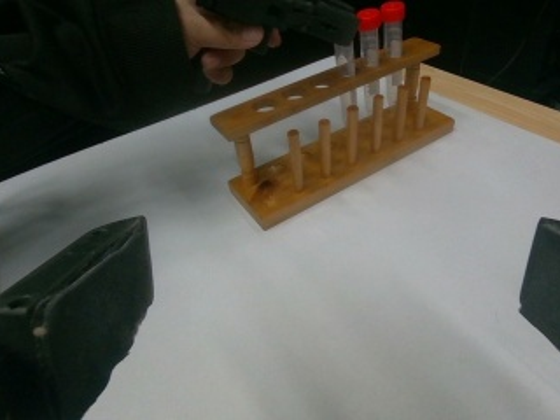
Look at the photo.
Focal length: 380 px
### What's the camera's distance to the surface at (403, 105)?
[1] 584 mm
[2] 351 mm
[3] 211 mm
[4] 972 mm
[2]

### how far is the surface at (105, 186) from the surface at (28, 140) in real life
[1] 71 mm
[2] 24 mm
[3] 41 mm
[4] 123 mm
[4]

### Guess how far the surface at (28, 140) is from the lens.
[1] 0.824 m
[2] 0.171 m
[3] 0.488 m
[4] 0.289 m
[4]

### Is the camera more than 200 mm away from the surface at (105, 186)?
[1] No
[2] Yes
[2]

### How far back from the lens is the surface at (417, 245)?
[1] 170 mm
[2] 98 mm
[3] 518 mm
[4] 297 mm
[4]

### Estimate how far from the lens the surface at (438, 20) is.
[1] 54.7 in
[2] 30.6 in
[1]

